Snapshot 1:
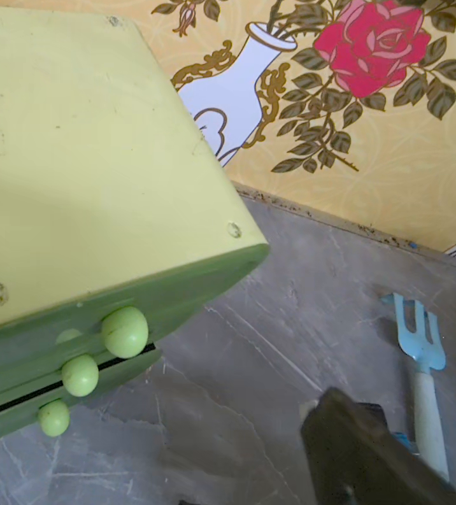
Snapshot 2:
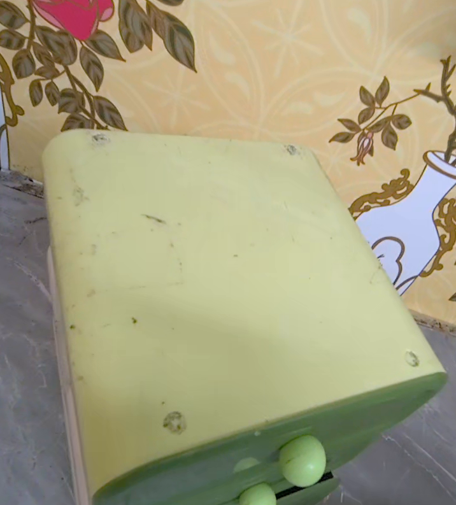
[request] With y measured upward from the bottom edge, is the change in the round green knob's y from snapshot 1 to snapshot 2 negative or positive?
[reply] negative
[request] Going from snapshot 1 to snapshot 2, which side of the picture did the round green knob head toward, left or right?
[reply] right
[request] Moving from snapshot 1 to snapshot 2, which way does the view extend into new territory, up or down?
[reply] up
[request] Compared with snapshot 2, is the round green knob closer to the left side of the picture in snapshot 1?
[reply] yes
